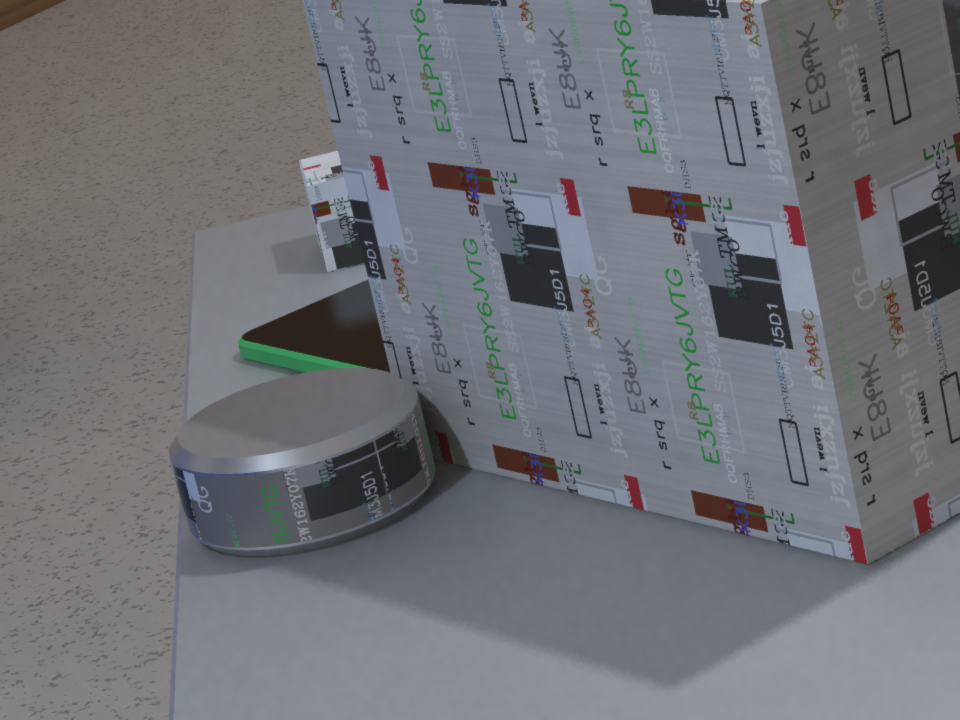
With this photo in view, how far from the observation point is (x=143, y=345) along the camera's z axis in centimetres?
352.7

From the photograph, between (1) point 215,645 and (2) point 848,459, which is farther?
(1) point 215,645

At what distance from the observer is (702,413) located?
0.95 metres

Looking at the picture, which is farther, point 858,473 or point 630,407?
point 630,407

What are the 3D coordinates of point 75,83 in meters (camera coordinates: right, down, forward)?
(-0.637, -0.436, 4.956)

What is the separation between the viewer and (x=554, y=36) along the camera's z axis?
93.5 cm

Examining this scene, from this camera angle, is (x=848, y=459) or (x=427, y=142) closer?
(x=848, y=459)

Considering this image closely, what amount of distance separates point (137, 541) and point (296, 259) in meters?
1.62

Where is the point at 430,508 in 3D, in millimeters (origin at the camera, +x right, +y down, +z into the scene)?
(-16, 49, 1032)

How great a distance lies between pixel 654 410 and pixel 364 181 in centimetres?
14.3

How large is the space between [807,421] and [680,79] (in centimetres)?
10.5

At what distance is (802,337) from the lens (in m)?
0.90

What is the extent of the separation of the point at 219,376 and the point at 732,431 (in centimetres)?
32.9

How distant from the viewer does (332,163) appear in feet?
4.36

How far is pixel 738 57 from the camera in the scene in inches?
34.39

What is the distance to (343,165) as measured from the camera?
1.05m

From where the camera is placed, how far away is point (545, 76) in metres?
0.95

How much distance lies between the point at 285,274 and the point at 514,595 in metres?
0.41

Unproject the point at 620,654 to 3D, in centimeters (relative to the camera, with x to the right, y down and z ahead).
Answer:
(4.0, 8.3, 89.0)

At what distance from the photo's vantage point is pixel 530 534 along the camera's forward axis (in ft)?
3.25

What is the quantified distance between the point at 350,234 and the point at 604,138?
390mm
